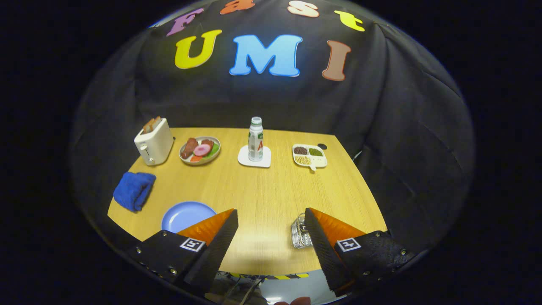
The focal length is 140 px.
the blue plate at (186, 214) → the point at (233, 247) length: 16.8 centimetres
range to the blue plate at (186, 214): 28.7 centimetres
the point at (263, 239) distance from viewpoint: 27.9 centimetres
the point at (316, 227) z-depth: 10.1 centimetres
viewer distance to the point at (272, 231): 30.5 centimetres
